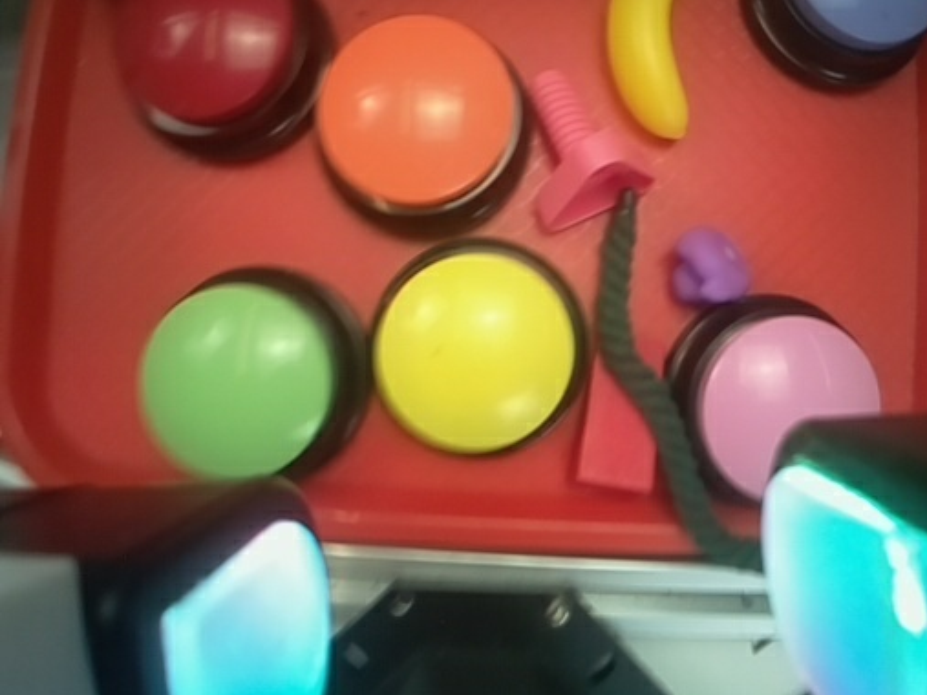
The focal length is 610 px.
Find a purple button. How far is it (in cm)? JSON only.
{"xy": [787, 372], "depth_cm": 22.3}
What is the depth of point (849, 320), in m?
0.26
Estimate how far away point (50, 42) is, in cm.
23.6
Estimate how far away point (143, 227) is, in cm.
24.1
